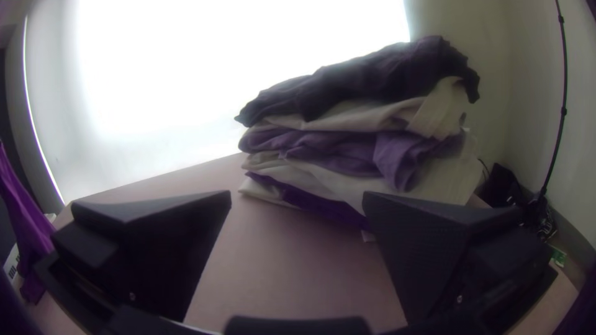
depth from camera for the surface at (283, 292)
Roughly is fine.
Answer: 18 centimeters
The surface at (242, 258) is how far from the surface at (143, 125)? Roughly is fine.
Answer: 64 centimeters
Which is at less depth: the surface at (166, 128) or the surface at (242, 258)?
Answer: The surface at (242, 258)
Which is nearer to the camera, would you say: the surface at (428, 103) or the surface at (143, 125)?
Answer: The surface at (428, 103)
How far does the surface at (428, 103) sit from the surface at (166, 128)? Roughly is fine.
Answer: 73 centimeters
How far is the surface at (158, 299) from me, looking through this camera? Roughly is fine.
Answer: 4 centimeters
What's the distance from my viewpoint to the surface at (223, 177)? Roughly is fine.
Answer: 44 centimeters
